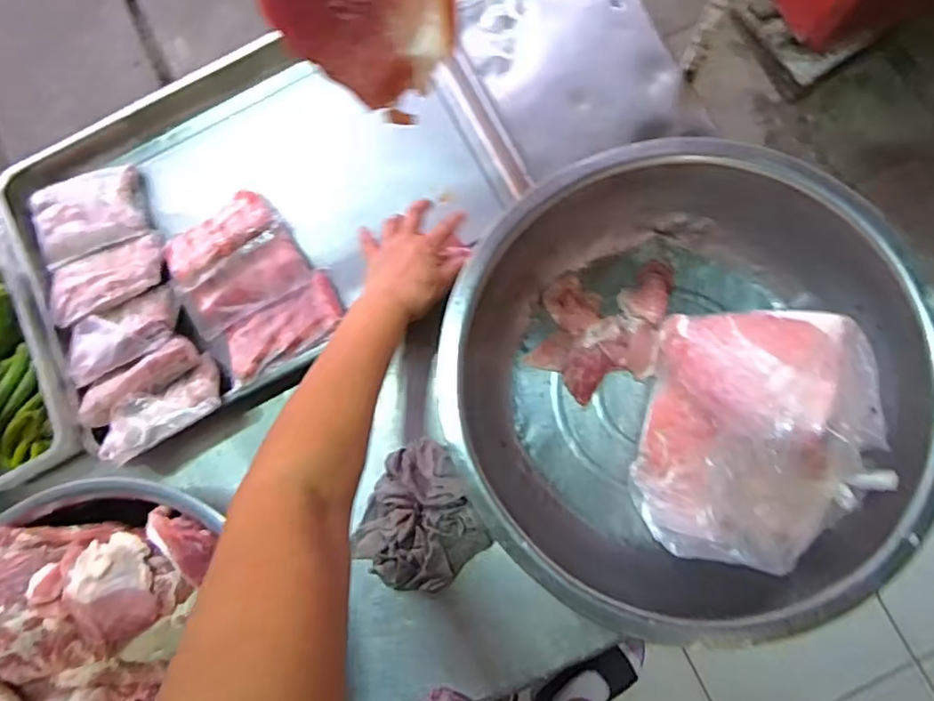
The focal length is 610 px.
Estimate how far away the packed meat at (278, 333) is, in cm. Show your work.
Opposite edges: (229, 366), (338, 295)
Real span ≈ 14.7 cm
Span in pixels = √((338 - 229)² + (366 - 295)²) = 130 px
Distance from the camera = focal length · real span / span in pixels = 610 · 14.7 / 130 = 69.0 cm
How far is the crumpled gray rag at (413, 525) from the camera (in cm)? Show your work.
Opposite edges: (352, 558), (454, 463)
Real span ≈ 14.9 cm
Span in pixels = √((454 - 352)² + (558 - 463)²) = 139 px
Distance from the camera = focal length · real span / span in pixels = 610 · 14.9 / 139 = 65.4 cm
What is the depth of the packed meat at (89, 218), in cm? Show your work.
Opposite edges: (34, 230), (144, 186)
Real span ≈ 14.3 cm
Span in pixels = √((144 - 34)² + (230 - 186)²) = 118 px
Distance from the camera = focal length · real span / span in pixels = 610 · 14.3 / 118 = 73.9 cm
